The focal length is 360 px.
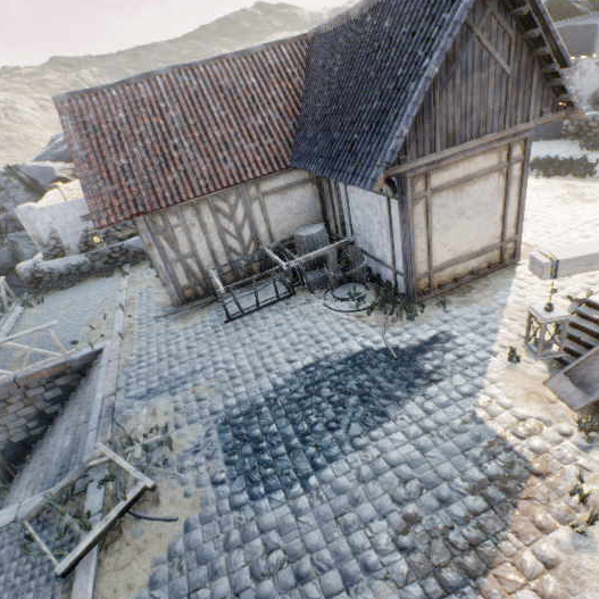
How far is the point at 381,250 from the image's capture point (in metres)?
8.96

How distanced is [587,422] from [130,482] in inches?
267

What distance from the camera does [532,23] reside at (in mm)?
6446

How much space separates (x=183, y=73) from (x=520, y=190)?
31.6ft

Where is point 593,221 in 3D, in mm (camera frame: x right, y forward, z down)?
(7771, 9948, -2068)

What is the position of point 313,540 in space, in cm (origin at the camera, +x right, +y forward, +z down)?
(16, 457, 306)

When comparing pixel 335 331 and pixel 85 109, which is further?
pixel 85 109

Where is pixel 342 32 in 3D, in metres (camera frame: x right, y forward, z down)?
(1.08, 9.46, -6.82)

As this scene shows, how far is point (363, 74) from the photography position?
7904 millimetres

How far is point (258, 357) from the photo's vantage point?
8.00 metres

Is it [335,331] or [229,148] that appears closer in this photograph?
[335,331]

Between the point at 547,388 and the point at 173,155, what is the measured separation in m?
9.86

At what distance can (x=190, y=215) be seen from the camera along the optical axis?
9.83 m

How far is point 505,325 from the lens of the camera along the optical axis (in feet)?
23.7

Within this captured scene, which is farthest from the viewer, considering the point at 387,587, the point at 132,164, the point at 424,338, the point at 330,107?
the point at 132,164

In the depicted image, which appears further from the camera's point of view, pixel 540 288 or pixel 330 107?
pixel 330 107

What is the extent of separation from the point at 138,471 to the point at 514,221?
923cm

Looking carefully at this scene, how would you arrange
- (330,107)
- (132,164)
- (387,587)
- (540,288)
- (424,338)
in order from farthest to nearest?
(132,164), (330,107), (540,288), (424,338), (387,587)

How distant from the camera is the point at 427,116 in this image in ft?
22.0

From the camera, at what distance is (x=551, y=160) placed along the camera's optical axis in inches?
555

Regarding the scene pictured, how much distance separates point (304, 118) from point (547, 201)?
7926 mm

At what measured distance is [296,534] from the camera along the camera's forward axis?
4666 millimetres

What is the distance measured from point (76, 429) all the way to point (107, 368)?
1.47 m
